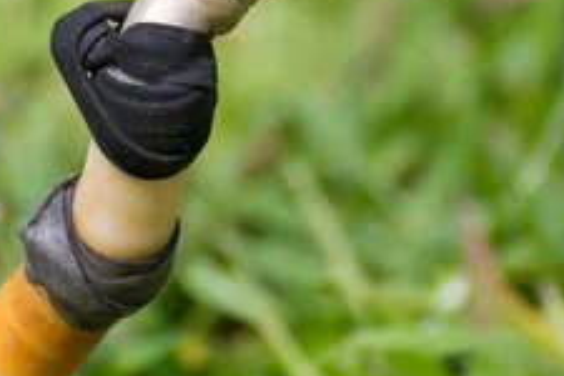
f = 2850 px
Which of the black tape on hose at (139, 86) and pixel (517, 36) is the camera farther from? Pixel (517, 36)
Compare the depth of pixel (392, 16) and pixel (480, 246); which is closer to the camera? Pixel (480, 246)
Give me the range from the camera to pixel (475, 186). 76.5 cm
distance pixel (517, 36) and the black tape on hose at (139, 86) 33.5 cm
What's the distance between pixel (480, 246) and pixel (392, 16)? 15.5 cm
